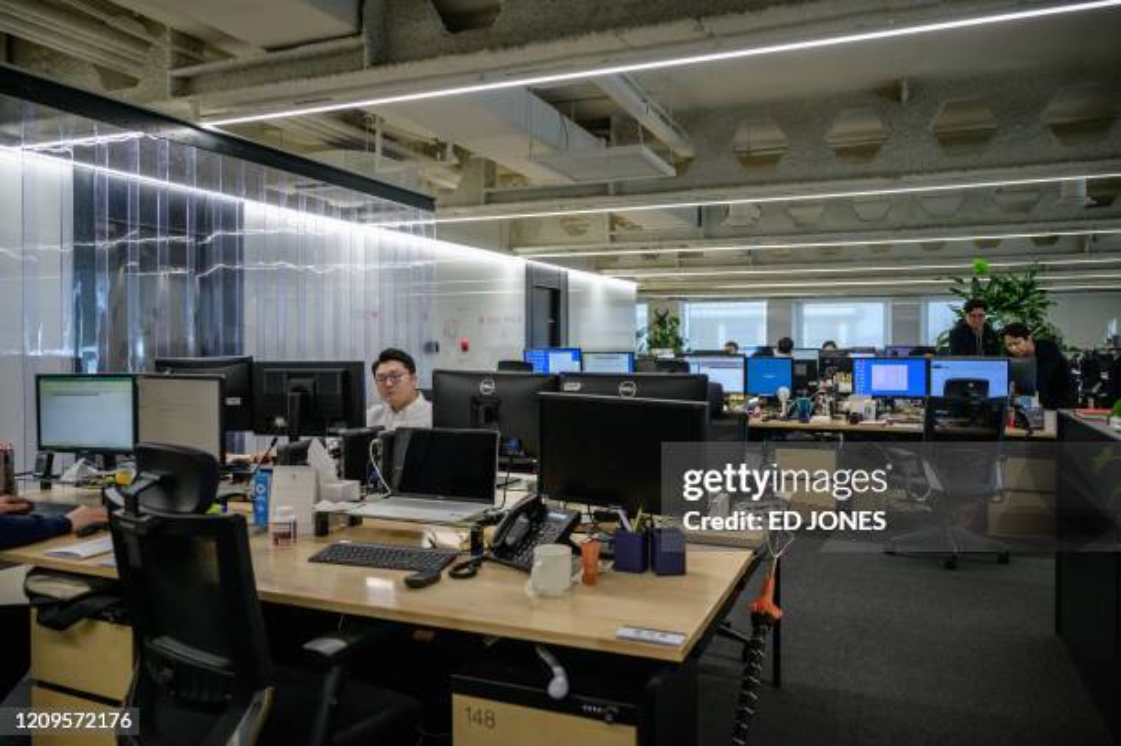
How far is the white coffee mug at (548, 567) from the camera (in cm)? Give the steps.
Edge pixels: (550, 544), (550, 597)
True size across the view ≈ 13.7 cm
Apparent size = 597 − 544 = 53 px
Focal length ≈ 780 px
Depth = focal length × true size / apparent size = 780 × 13.7 / 53 = 201.6 cm
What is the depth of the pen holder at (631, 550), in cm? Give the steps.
Edge pixels: (631, 530), (631, 573)
True size across the view ≈ 12.3 cm
Apparent size = 573 − 530 = 43 px
Depth = focal length × true size / apparent size = 780 × 12.3 / 43 = 223.1 cm
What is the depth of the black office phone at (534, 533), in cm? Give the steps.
Edge pixels: (489, 546), (576, 546)
True size across the view ≈ 26.4 cm
Apparent size = 576 − 489 = 87 px
Depth = focal length × true size / apparent size = 780 × 26.4 / 87 = 236.7 cm
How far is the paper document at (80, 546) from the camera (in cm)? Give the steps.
Edge pixels: (45, 555), (111, 537)
True size across the view ≈ 21.5 cm
Apparent size = √((111 − 45)² + (555 − 537)²) = 68 px
Depth = focal length × true size / apparent size = 780 × 21.5 / 68 = 246.6 cm
